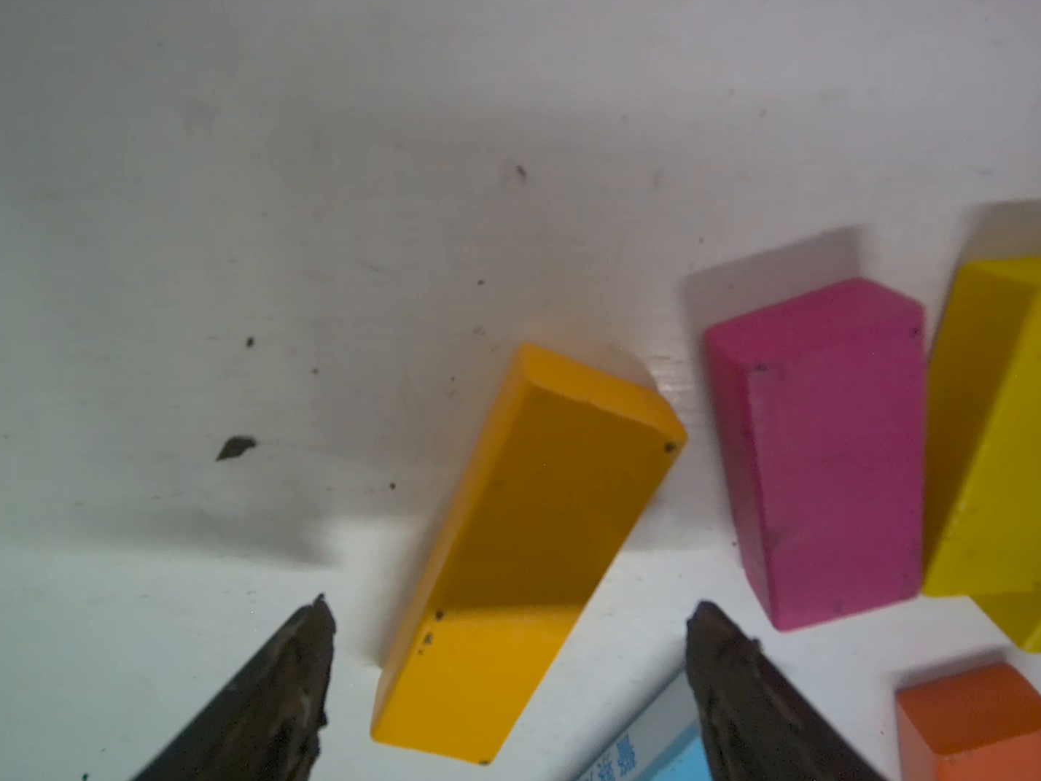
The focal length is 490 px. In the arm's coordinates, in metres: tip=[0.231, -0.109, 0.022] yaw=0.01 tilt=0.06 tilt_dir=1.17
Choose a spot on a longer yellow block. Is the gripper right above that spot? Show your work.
Longer yellow block: at (584, 437)
Going straight down, the gripper lands at: (511, 624)
Error right in the picture ≈ 0.012 m
Error up in the picture ≈ 0.040 m
Picture right, in the arm's axes = (cos(yaw), sin(yaw)) = (cos(0.01), sin(0.01)) = (1.000, 0.010)
Picture up, in the arm's axes = (-sin(yaw), cos(yaw)) = (-0.010, 1.000)
Move = error right × picture right + error up × picture up = 0.012 × (1.000, 0.010) + 0.040 × (-0.010, 1.000) = (0.012, 0.040) m
New position = tip + move = (0.231, -0.109) + (0.012, 0.040) = (0.243, -0.069) m
Length of the move = √(0.012² + 0.040²) = 0.042 m
Lined up (within 0.02 m)? 0.042 ≥ 0.02, so no
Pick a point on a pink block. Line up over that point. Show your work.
Pink block: at (817, 367)
Going straight down, the gripper lands at: (511, 624)
Error right in the picture ≈ 0.048 m
Error up in the picture ≈ 0.052 m
Picture right, in the arm's axes = (cos(yaw), sin(yaw)) = (cos(0.01), sin(0.01)) = (1.000, 0.010)
Picture up, in the arm's axes = (-sin(yaw), cos(yaw)) = (-0.010, 1.000)
Move = error right × picture right + error up × picture up = 0.048 × (1.000, 0.010) + 0.052 × (-0.010, 1.000) = (0.047, 0.052) m
New position = tip + move = (0.231, -0.109) + (0.047, 0.052) = (0.278, -0.057) m
Length of the move = √(0.047² + 0.052²) = 0.070 m
Lined up already (within 0.02 m)? 0.070 ≥ 0.02, so no
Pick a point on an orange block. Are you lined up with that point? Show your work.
Orange block: at (977, 726)
Going straight down, the gripper lands at: (511, 624)
Error right in the picture ≈ 0.117 m
Error up in the picture ≈ -0.045 m
Picture right, in the arm's axes = (cos(yaw), sin(yaw)) = (cos(0.01), sin(0.01)) = (1.000, 0.010)
Picture up, in the arm's axes = (-sin(yaw), cos(yaw)) = (-0.010, 1.000)
Move = error right × picture right + error up × picture up = 0.117 × (1.000, 0.010) + (-0.045) × (-0.010, 1.000) = (0.117, -0.044) m
New position = tip + move = (0.231, -0.109) + (0.117, -0.044) = (0.348, -0.153) m
Length of the move = √(0.117² + (-0.044)²) = 0.125 m
Lined up (within 0.02 m)? 0.125 ≥ 0.02, so no
